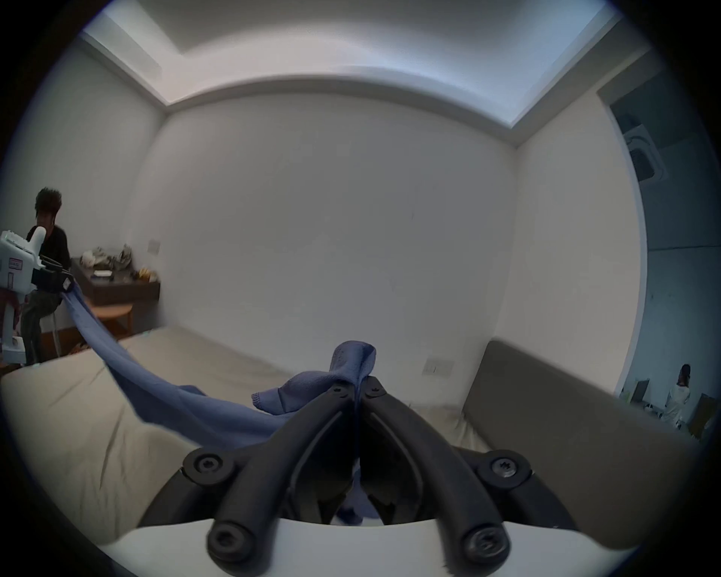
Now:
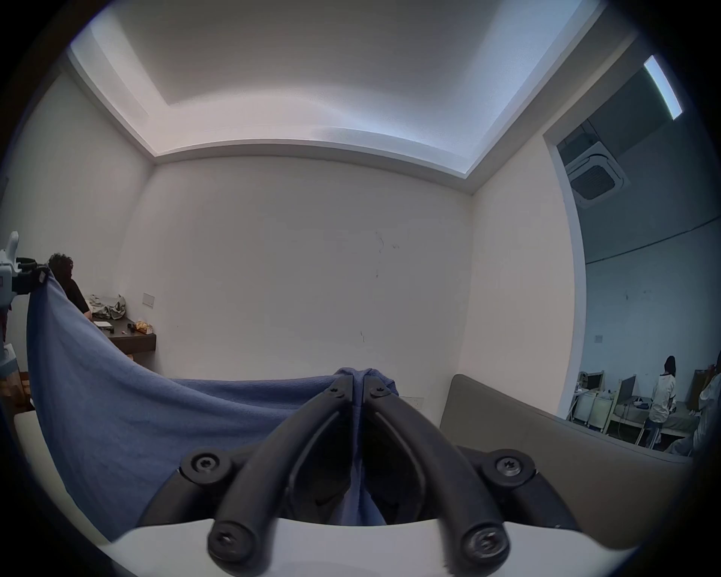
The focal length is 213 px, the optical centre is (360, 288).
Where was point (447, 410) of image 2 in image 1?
[479, 378]
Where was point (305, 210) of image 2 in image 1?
[331, 143]
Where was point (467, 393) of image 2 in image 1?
[504, 359]
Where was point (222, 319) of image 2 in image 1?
[229, 261]
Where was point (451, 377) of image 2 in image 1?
[486, 341]
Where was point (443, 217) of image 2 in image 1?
[486, 164]
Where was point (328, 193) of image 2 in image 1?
[359, 126]
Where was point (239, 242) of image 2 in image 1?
[254, 177]
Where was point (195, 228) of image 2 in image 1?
[207, 167]
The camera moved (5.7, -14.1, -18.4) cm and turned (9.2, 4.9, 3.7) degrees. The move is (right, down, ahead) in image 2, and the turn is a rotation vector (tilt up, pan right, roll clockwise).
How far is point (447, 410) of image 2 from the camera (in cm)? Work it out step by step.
In image 1: (479, 378)
Lens distortion: too large to triangulate
Depth by eye ≈ 117.5 cm
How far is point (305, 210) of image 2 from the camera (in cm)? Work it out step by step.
In image 1: (331, 143)
Lens distortion: too large to triangulate
Depth by eye ≈ 136.6 cm
